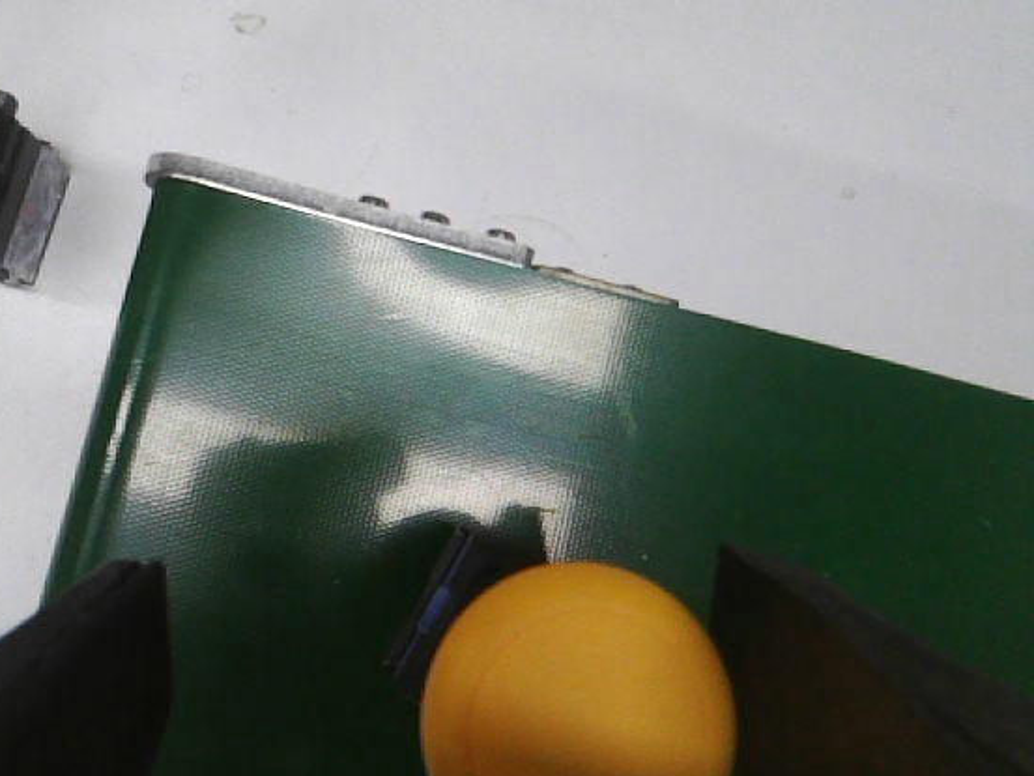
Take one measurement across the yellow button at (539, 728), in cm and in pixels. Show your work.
Real size ~ 3.6 cm
Edges: (423, 728), (733, 728)
Size in the image = 733 - 423 = 310 px
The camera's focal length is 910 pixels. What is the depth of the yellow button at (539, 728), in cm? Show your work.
Distance from the camera = focal length * real size / size in the image = 910 * 3.6 / 310 = 10.6 cm
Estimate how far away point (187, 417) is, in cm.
18.1
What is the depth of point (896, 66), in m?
0.281
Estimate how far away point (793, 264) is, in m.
0.271
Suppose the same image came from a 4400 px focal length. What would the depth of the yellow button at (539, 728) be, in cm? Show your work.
Distance from the camera = focal length * real size / size in the image = 4400 * 3.6 / 310 = 51.1 cm
